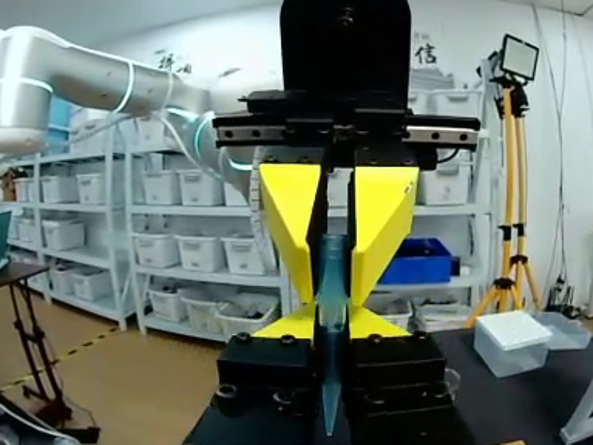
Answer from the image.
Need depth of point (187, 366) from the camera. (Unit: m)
1.796 m or so.
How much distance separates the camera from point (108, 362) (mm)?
Estimated at 1722 mm.
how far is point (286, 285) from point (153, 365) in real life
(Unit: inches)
Looks like 40.0 in.
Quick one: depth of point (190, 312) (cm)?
Point (190, 312) sits about 206.3 cm away.
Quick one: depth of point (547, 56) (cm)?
Looks like 178.2 cm.
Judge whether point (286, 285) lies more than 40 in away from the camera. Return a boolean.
True
